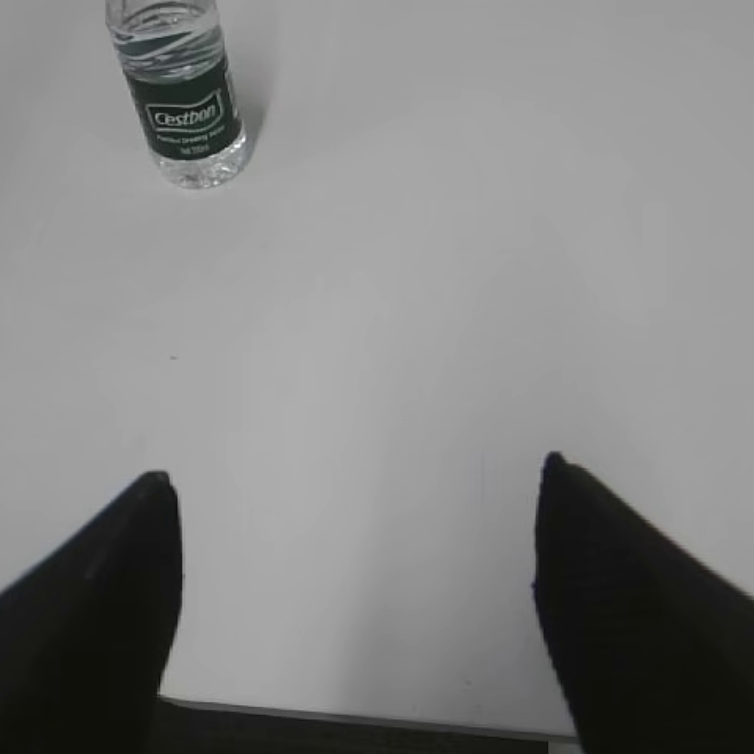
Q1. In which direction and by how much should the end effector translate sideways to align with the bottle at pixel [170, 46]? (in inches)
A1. Left 3.6in

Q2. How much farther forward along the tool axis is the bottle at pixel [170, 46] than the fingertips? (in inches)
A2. 13.5in

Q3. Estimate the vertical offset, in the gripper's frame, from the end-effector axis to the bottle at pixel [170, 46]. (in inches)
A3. Up 1.9in

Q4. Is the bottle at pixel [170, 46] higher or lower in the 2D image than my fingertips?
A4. Higher

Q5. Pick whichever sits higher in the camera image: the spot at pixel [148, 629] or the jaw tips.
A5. The jaw tips

